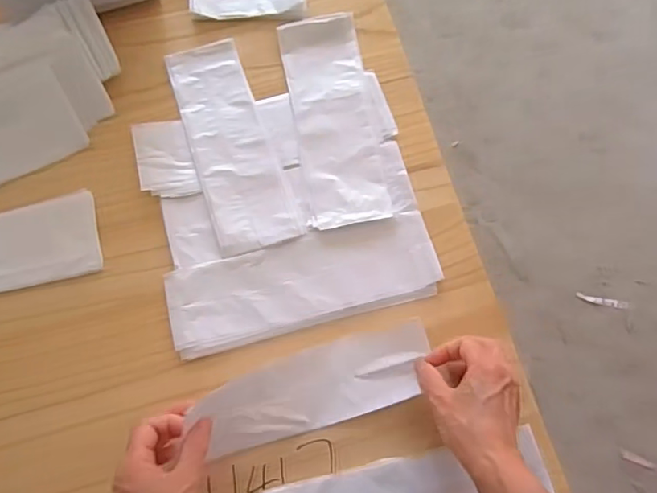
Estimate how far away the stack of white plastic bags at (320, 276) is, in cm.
53.1
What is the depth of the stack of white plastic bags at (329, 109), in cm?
57.8
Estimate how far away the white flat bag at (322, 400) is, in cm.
48.9
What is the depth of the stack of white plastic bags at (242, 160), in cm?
56.8
